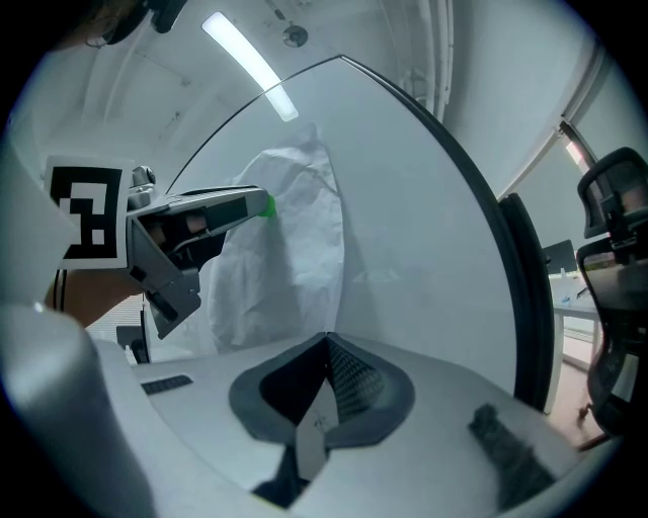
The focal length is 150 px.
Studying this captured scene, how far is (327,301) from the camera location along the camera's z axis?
12.7cm

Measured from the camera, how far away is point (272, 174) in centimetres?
18.3

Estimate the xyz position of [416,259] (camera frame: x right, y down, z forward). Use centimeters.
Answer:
(7.1, 0.1, 11.1)

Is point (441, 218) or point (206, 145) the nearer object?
point (441, 218)

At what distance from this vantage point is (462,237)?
3.93 inches

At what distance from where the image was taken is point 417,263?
111 mm

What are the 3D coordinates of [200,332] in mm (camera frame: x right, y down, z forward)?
(-208, 123, 198)

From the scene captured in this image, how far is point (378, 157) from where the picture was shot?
139 mm

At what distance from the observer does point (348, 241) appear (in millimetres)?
134

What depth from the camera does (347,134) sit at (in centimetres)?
15.9

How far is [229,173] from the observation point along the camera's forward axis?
0.805ft

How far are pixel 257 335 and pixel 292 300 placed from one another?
0.064 m

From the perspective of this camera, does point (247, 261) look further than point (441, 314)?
Yes

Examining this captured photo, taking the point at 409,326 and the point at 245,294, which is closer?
the point at 409,326

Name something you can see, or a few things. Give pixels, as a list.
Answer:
- magnet (268, 208)

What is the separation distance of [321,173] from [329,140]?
0.189 feet

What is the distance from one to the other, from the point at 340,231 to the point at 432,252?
3.16 inches

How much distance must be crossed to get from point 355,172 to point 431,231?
0.094 m
